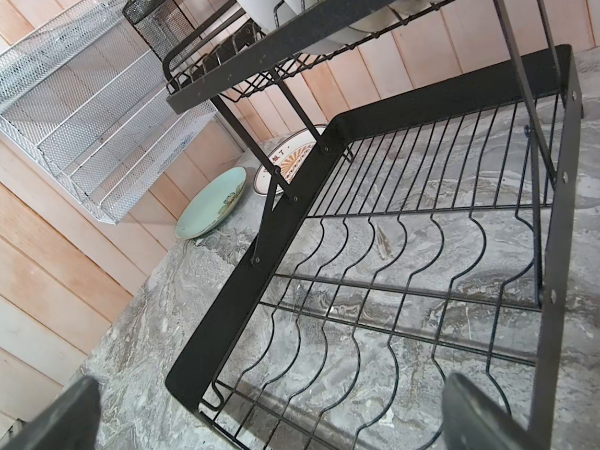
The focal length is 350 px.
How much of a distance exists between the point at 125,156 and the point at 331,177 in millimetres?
400

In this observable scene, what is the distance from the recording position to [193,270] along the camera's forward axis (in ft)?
2.03

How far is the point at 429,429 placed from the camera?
0.873 feet

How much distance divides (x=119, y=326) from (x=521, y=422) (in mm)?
625

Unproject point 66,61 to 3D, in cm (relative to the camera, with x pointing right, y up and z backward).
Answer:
(-43.2, 28.3, -58.8)

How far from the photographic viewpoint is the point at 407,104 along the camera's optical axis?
1.510 ft

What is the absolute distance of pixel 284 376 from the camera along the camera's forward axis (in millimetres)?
362

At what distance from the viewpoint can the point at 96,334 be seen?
2.360 feet

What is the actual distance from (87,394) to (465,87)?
44.5 cm

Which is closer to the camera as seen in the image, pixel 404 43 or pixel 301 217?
pixel 301 217

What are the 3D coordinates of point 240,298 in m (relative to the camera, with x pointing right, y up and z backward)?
(-0.072, -0.078, -0.409)

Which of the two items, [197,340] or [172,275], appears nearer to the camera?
[197,340]

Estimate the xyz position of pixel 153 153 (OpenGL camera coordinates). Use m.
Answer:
(-0.299, 0.136, -0.674)

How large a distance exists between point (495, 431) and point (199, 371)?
1.120 ft

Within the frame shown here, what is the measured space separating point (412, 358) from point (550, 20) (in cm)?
42.4

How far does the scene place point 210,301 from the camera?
20.70 inches

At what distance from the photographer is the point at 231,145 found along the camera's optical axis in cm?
92.4

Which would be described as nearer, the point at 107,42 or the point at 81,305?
the point at 107,42

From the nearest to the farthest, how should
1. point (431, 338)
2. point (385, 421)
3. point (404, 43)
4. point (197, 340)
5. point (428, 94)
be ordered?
point (385, 421) → point (431, 338) → point (197, 340) → point (428, 94) → point (404, 43)

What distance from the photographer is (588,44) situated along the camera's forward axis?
44.2cm

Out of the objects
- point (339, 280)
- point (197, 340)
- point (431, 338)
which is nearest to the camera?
point (431, 338)

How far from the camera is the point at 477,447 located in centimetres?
8.7

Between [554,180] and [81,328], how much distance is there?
798 millimetres
